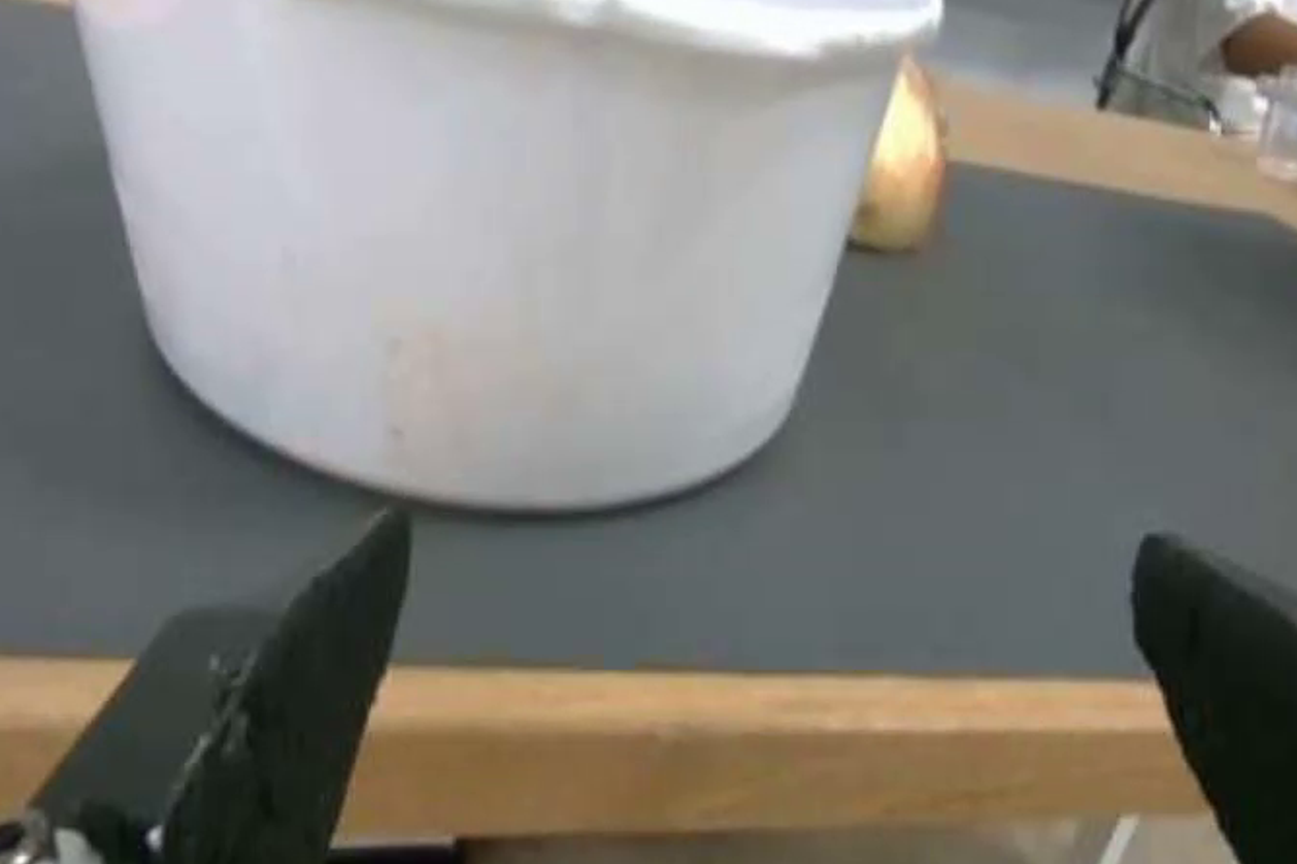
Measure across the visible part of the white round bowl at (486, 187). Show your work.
Physical size ~ 18.1 cm
Endpoints: (115, 187), (859, 187)
Size in pixels = 859 - 115 = 744 px
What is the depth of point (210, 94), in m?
0.19
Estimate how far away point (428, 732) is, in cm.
19.4
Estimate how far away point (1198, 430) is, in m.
0.36
